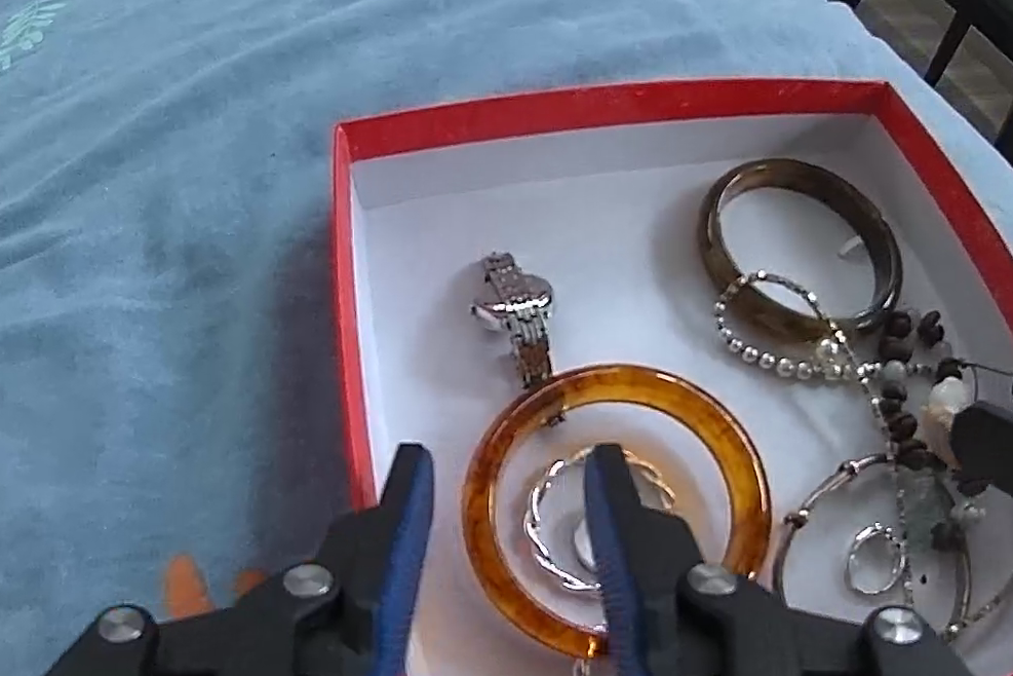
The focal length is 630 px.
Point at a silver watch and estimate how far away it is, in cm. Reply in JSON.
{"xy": [515, 302], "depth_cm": 17.6}
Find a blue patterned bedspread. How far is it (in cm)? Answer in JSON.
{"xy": [18, 343], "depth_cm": 16.5}
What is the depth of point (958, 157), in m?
0.245
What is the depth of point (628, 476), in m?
0.109
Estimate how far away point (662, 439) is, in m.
0.166
